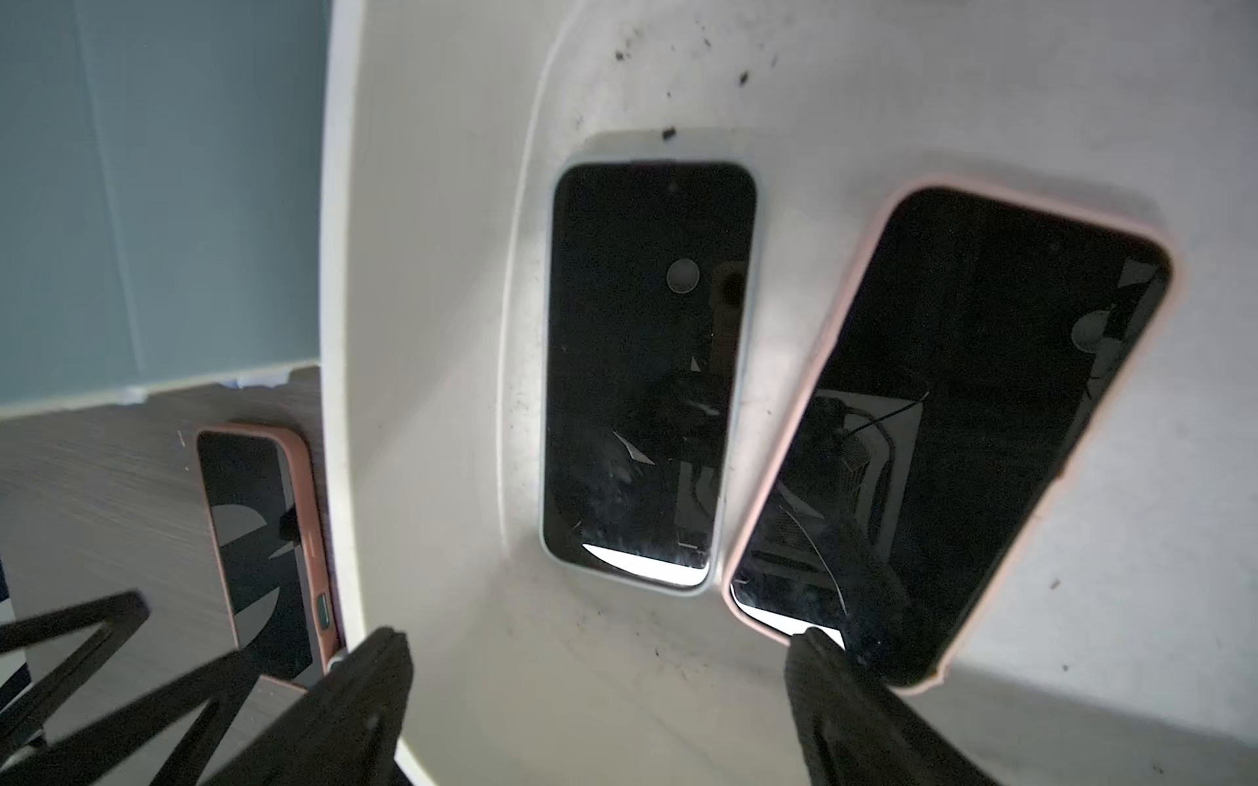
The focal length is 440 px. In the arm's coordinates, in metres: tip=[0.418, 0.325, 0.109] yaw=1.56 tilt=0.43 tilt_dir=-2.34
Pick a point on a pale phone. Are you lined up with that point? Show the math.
Pale phone: pixel (647, 367)
Where the gripper would land: (682, 500)
Offset right in the image ≈ -0.015 m
Offset up in the image ≈ 0.048 m
Image right, in the arm's axes = (cos(yaw), sin(yaw)) = (cos(1.56), sin(1.56)) = (0.011, 1.000)
Image up, in the arm's axes = (-sin(yaw), cos(yaw)) = (-1.000, 0.011)
Move = offset right · image right + offset up · image up = -0.015 · (0.011, 1.000) + 0.048 · (-1.000, 0.011) = (-0.048, -0.014) m
Target = tip + move = (0.418, 0.325) + (-0.048, -0.014) = (0.370, 0.311) m
Distance to move = √((-0.048)² + (-0.014)²) = 0.050 m
Lined up (within 0.02 m)? 0.050 ≥ 0.02, so no
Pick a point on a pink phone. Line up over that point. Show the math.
Pink phone: pixel (953, 421)
Where the gripper would land: (682, 500)
Offset right in the image ≈ 0.084 m
Offset up in the image ≈ 0.036 m
Image right, in the arm's axes = (cos(yaw), sin(yaw)) = (cos(1.56), sin(1.56)) = (0.011, 1.000)
Image up, in the arm's axes = (-sin(yaw), cos(yaw)) = (-1.000, 0.011)
Move = offset right · image right + offset up · image up = 0.084 · (0.011, 1.000) + 0.036 · (-1.000, 0.011) = (-0.035, 0.084) m
Target = tip + move = (0.418, 0.325) + (-0.035, 0.084) = (0.383, 0.409) m
Distance to move = √((-0.035)² + 0.084²) = 0.091 m
Already lined up (within 0.02 m)? 0.091 ≥ 0.02, so no
